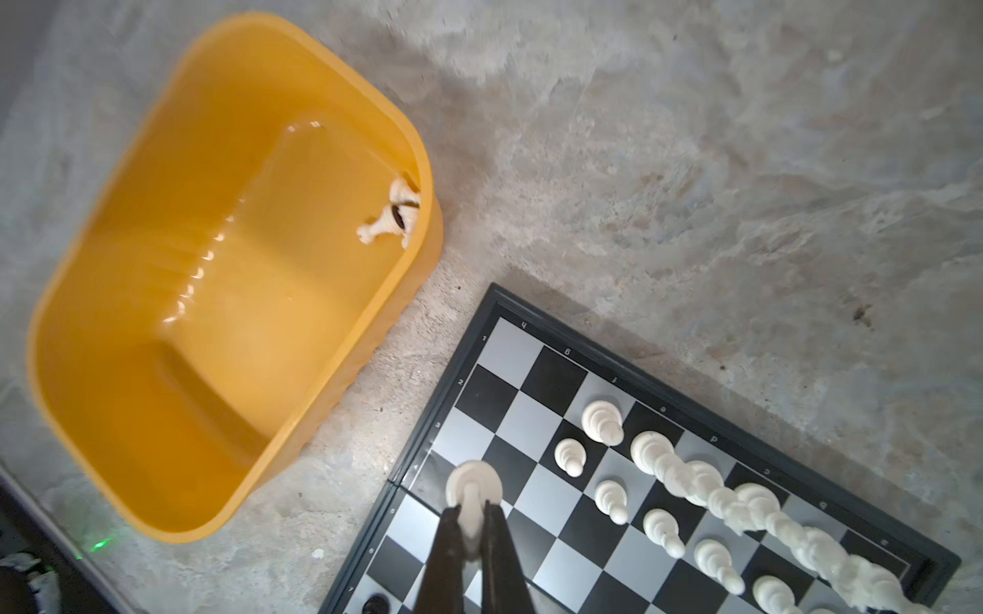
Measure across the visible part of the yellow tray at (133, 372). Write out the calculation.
True size ≈ 24.7 cm
Edges: (85, 472), (366, 81)
Apparent size = √((366 - 85)² + (472 - 81)²) = 481 px
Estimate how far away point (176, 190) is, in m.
0.21
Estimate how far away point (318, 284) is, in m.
0.23
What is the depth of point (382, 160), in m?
0.23
